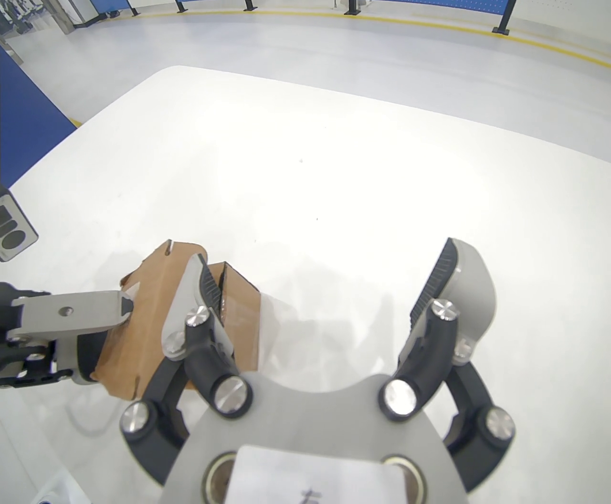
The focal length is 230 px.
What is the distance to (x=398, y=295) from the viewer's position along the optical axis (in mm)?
223

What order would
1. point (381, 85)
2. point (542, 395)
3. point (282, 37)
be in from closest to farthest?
point (542, 395) < point (381, 85) < point (282, 37)

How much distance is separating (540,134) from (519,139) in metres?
1.438

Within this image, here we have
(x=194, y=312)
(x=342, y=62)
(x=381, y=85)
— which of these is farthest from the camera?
(x=342, y=62)

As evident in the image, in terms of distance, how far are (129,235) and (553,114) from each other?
7.033 ft

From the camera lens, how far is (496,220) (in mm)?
254

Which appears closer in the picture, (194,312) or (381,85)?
(194,312)

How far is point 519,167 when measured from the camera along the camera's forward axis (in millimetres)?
288

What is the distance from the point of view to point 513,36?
6.053ft

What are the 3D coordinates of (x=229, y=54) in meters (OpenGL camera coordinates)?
(-0.819, 1.844, -2.142)

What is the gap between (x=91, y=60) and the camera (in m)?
2.580

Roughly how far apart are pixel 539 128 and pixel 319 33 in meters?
2.108

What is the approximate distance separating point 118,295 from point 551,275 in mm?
361

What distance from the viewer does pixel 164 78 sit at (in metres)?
0.519

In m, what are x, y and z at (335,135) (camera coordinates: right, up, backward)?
(0.037, 0.163, -0.350)

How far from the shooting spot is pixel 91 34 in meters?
3.156

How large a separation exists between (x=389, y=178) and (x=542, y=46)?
9.197 ft

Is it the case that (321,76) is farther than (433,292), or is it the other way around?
(321,76)

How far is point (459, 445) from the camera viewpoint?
0.201 feet

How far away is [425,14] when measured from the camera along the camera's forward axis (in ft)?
6.979

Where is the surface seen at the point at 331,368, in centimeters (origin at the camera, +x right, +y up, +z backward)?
(1.7, -11.1, -19.7)

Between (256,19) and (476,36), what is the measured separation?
2.388m
